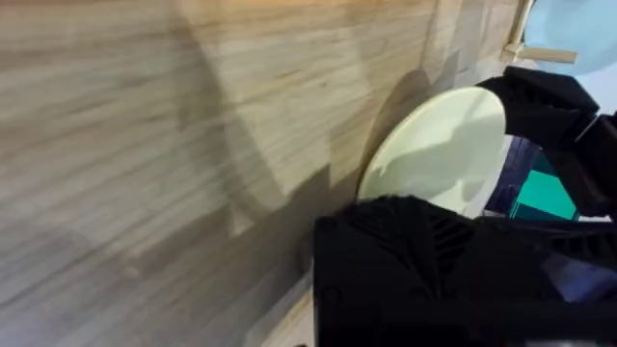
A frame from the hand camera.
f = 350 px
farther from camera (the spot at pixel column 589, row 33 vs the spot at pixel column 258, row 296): the spot at pixel column 589, row 33
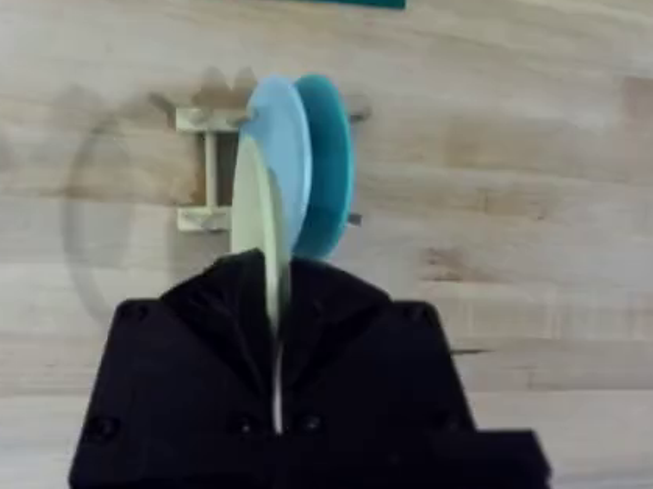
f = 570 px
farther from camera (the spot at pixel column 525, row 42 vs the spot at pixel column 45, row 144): the spot at pixel column 525, row 42
